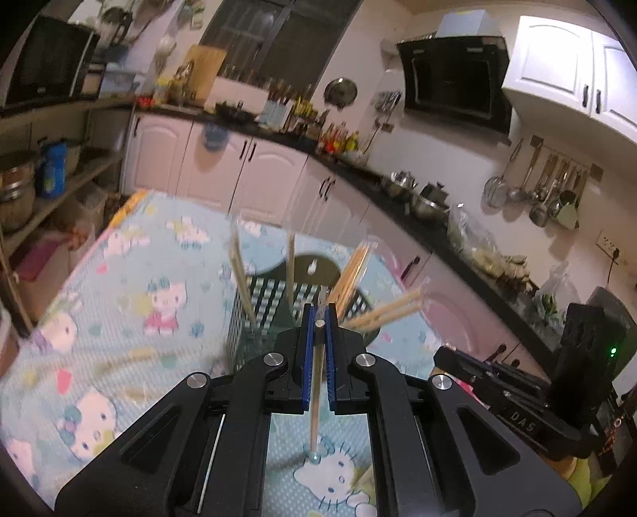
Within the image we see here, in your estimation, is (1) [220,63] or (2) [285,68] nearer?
(1) [220,63]

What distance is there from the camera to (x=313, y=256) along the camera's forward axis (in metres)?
0.295

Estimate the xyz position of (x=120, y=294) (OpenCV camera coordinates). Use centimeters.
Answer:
(-29.6, 6.2, 27.5)

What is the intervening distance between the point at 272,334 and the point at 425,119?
175.4cm

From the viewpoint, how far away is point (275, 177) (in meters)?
1.614

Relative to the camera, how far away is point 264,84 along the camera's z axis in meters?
1.683

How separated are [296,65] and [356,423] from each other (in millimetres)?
2371

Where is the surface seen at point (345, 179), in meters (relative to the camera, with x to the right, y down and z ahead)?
(0.136, -0.368, 1.169)

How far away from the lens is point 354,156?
5.850ft

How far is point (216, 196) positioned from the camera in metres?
1.551

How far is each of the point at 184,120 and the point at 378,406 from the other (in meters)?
1.634

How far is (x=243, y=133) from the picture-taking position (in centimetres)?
136.6

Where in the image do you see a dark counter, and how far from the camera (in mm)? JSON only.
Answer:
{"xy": [455, 259], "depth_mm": 603}

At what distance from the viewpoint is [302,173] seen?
1.645 metres

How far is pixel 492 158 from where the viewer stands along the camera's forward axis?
98.4 centimetres

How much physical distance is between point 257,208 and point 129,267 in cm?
143.7

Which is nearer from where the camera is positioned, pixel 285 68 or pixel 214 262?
pixel 214 262

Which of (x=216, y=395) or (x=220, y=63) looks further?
(x=220, y=63)

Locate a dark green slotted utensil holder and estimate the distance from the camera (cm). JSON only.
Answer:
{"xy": [262, 302], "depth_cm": 30.2}

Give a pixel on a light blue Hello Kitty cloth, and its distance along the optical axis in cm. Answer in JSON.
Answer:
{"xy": [119, 286], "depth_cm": 28.6}
